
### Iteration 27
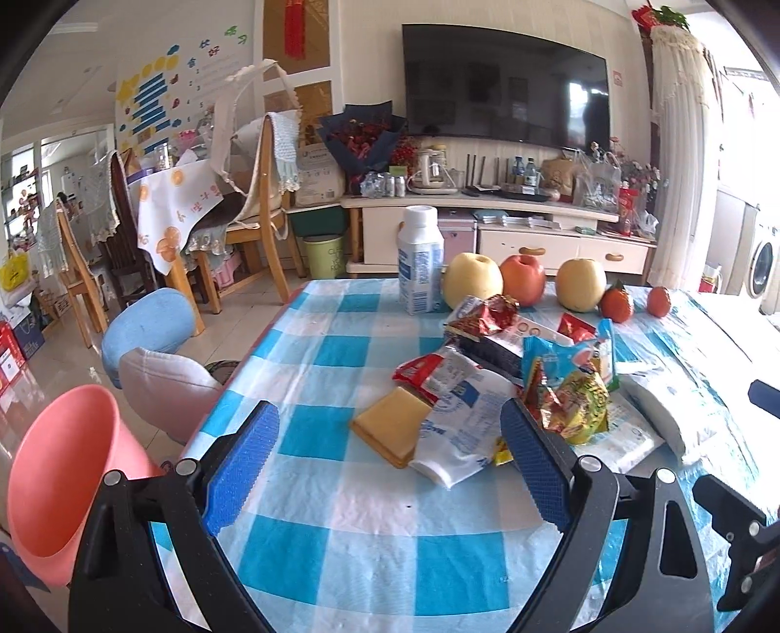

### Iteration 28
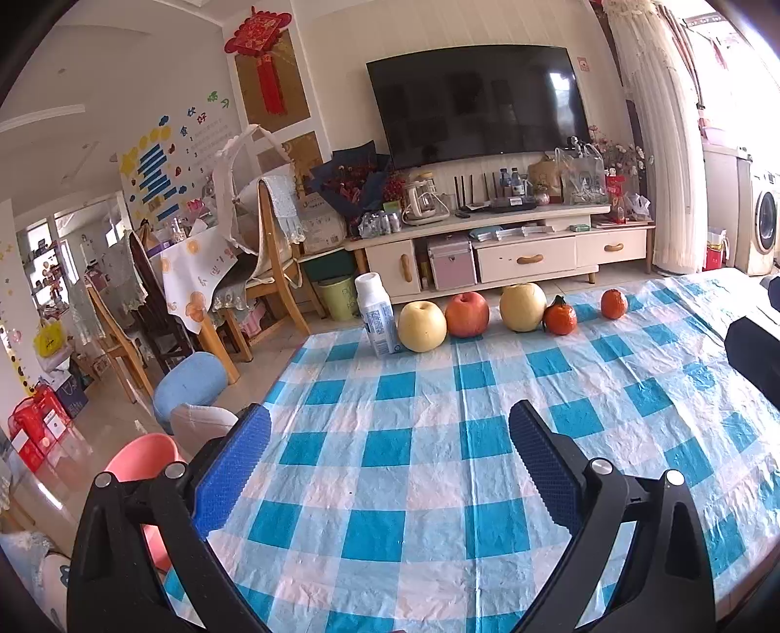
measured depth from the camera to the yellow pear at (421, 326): 45.7 cm
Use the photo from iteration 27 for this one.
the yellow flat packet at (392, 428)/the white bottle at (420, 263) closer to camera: The yellow flat packet
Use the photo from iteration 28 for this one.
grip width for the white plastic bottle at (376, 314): 4.8 cm
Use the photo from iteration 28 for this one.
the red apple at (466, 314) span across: 7.3 cm
